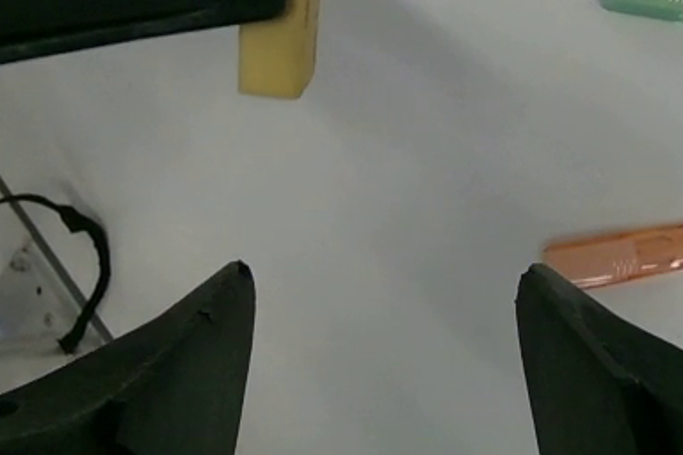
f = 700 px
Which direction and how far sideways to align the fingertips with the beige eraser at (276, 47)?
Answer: Left 21 millimeters
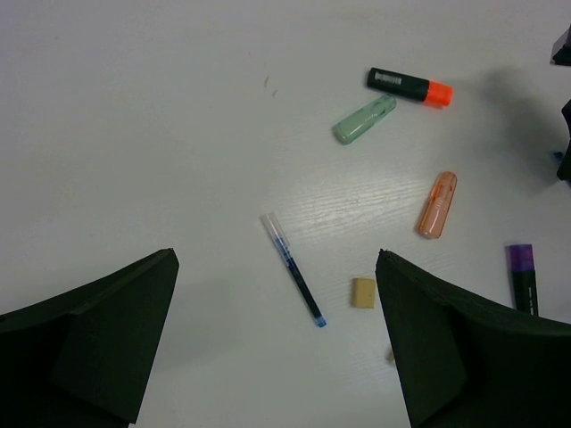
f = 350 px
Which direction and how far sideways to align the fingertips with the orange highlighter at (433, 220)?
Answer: Right 179 millimeters
